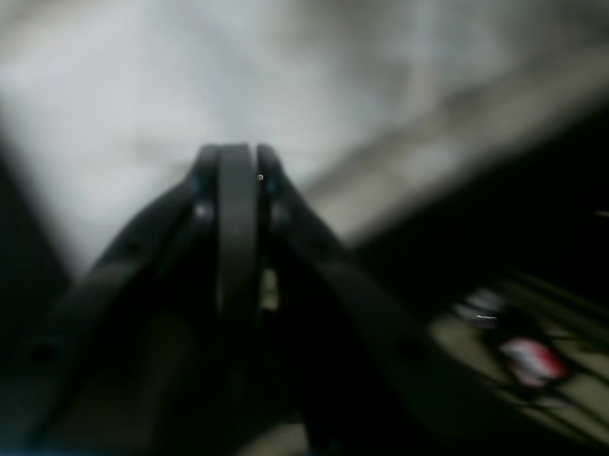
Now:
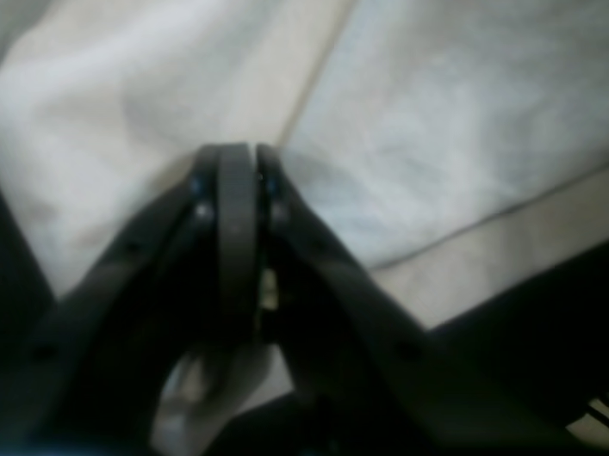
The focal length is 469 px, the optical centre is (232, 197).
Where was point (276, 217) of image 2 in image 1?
on the gripper
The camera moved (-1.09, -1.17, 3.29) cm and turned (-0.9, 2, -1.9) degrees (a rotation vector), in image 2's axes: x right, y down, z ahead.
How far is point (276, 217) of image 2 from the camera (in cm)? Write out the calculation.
In image 1: it moves with the camera, so can't triangulate
Estimated depth ≈ 9.5 cm
